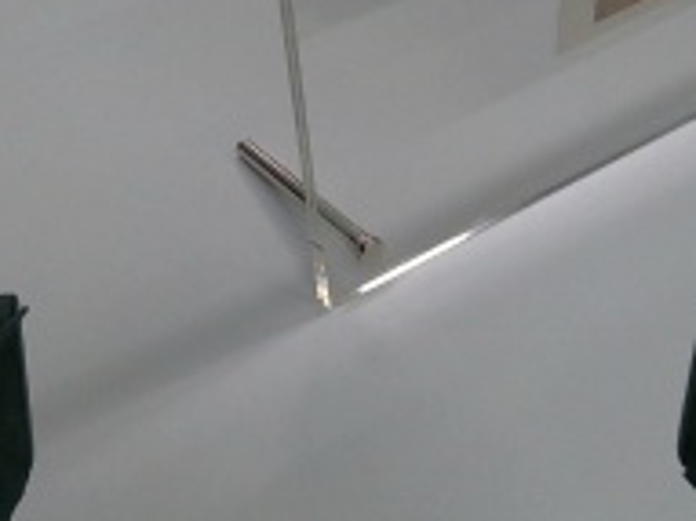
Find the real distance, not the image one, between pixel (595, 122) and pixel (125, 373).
17.6 cm.

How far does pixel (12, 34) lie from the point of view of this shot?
30.0 cm.

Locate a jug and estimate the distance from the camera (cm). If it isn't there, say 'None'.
None

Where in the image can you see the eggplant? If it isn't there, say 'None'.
None

